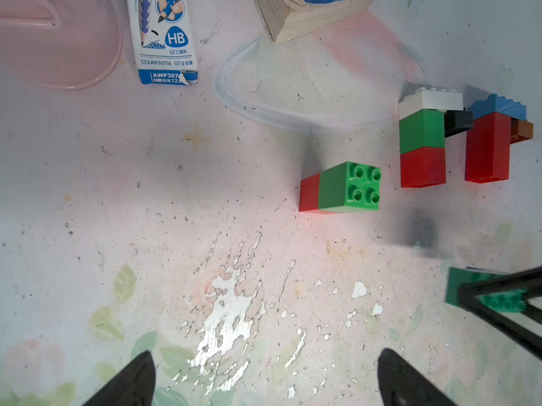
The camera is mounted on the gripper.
If someone named the wrong side of the small blue brick at (497, 103) for the pink cup from the camera's view, which side would the error say: right or left?

right

If the arm on the image's right takes whichever of the two is further right, which does it take, the dark green oblong lego brick at (423, 126) or the pink cup?

the dark green oblong lego brick

Should the photographer's focus distance for the dark green oblong lego brick at (423, 126) be set farther or nearer compared with that for the pink cup?

farther

